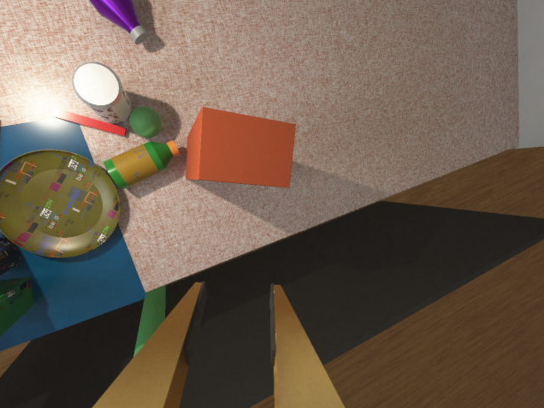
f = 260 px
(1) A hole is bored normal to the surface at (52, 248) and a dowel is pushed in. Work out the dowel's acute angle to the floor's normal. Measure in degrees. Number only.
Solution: 29
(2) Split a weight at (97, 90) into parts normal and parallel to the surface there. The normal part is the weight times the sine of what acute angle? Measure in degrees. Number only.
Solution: 90
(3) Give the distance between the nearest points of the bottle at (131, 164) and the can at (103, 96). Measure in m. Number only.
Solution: 0.055
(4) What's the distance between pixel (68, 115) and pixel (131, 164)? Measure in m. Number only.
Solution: 0.144
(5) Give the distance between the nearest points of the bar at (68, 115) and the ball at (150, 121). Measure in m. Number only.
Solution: 0.015
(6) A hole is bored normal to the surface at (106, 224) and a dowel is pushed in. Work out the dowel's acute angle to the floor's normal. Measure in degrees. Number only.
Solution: 24
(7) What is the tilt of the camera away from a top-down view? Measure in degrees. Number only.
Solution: 22
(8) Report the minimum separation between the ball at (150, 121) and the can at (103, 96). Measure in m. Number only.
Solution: 0.006
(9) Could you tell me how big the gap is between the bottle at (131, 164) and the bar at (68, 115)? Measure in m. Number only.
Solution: 0.032
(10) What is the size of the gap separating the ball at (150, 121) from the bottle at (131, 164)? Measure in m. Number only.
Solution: 0.008
